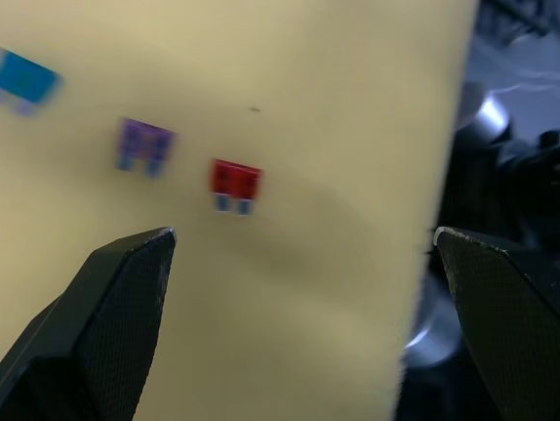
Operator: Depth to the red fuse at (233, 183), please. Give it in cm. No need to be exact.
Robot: about 15 cm
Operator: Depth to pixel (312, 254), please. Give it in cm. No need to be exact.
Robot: about 15 cm
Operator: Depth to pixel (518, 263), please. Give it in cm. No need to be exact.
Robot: about 7 cm
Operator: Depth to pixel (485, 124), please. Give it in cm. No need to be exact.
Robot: about 36 cm
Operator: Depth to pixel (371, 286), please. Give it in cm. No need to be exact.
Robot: about 15 cm
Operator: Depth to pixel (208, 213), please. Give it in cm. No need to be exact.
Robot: about 14 cm
